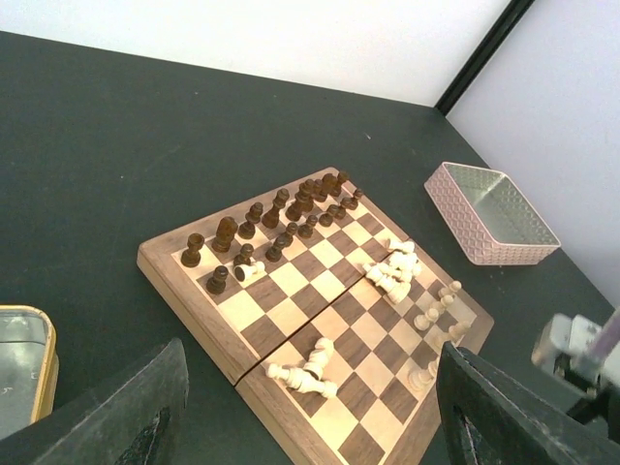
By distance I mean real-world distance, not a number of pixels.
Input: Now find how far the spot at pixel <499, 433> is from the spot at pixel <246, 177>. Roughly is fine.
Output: Between the spot at pixel <246, 177> and the spot at pixel <499, 433>, the distance is 44 cm.
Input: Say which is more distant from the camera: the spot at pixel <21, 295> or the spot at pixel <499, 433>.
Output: In terms of distance to the camera, between the spot at pixel <21, 295> and the spot at pixel <499, 433> the larger belongs to the spot at pixel <21, 295>.
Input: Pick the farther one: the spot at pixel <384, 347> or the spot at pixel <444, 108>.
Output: Looking at the spot at pixel <384, 347> and the spot at pixel <444, 108>, the one further back is the spot at pixel <444, 108>.
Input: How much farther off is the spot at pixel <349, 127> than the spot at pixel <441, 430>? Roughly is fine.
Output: The distance from the camera to the spot at pixel <349, 127> exceeds that to the spot at pixel <441, 430> by 32 cm.
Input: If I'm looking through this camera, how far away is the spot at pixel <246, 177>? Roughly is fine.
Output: From the lens, the spot at pixel <246, 177> is about 48 cm away.
